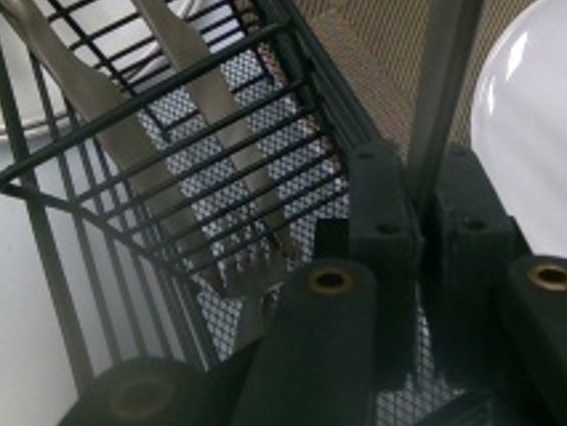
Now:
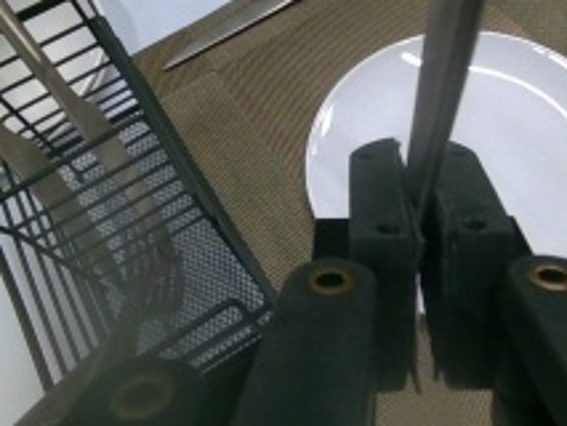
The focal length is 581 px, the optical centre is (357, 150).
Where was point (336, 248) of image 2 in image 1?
on the gripper
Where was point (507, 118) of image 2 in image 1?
out of view
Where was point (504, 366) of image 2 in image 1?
on the gripper
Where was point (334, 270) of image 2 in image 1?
on the gripper
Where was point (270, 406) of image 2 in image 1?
on the gripper
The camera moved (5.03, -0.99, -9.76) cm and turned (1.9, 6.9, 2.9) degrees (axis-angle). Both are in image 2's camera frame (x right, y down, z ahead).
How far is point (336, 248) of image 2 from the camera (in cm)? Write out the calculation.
In image 1: it moves with the camera, so can't triangulate
Estimated depth ≈ 8.9 cm
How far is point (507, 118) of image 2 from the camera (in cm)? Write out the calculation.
In image 1: out of view, so can't triangulate
Estimated depth ≈ 37.9 cm
